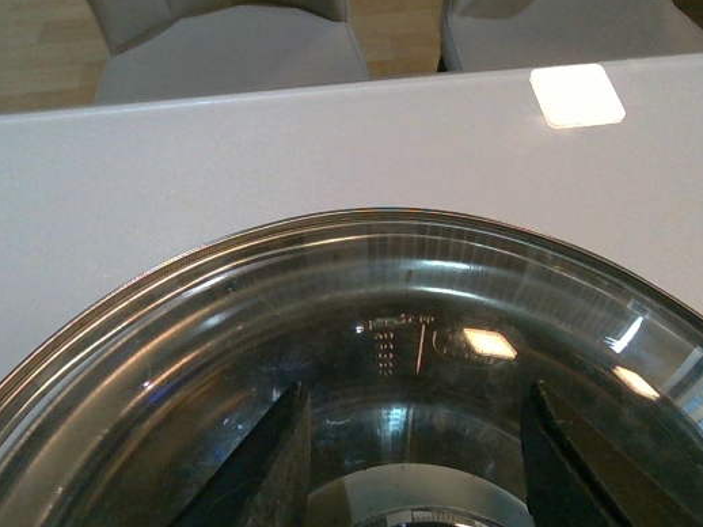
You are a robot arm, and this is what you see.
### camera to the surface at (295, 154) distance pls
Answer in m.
~0.416 m

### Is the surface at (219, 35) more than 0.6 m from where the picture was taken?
yes

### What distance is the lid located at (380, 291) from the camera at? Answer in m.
~0.184 m

